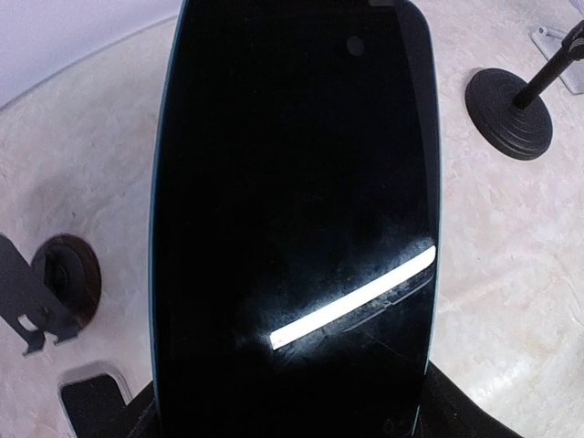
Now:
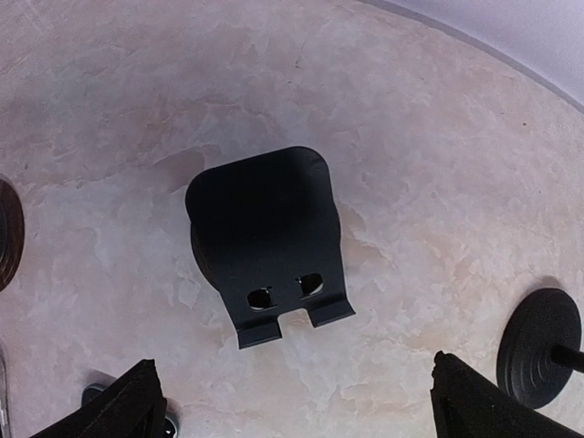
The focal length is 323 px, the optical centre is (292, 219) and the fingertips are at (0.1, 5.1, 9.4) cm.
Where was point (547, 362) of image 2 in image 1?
[520, 113]
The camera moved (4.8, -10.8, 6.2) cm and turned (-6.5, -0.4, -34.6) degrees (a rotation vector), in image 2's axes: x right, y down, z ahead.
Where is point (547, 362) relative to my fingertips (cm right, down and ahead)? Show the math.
Same point in image 1: (520, 113)
Lens distortion: too large to triangulate
Depth by eye ≈ 19.3 cm
Right of the camera ≈ 21.5 cm
Down from the camera ≈ 12.1 cm
From the fingertips = (right, down, depth) - fingertips = (21.5, 12.1, 19.3) - (0.1, 5.1, 9.4) = (21.4, 7.0, 9.9) cm
Would closing now pinch that exact spot? no
